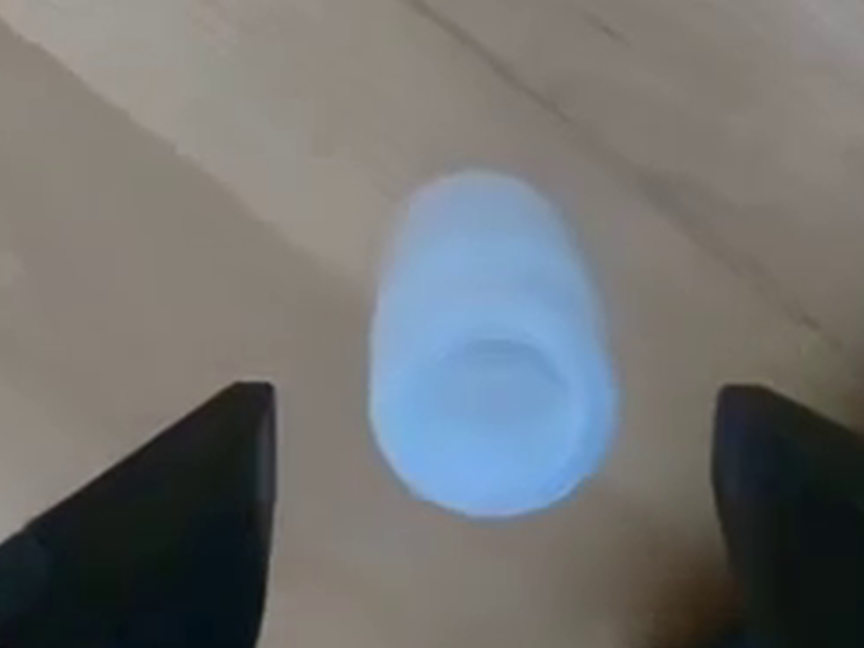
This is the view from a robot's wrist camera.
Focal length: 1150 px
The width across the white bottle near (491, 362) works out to 3.1 cm.
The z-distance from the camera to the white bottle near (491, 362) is 14.3 cm.
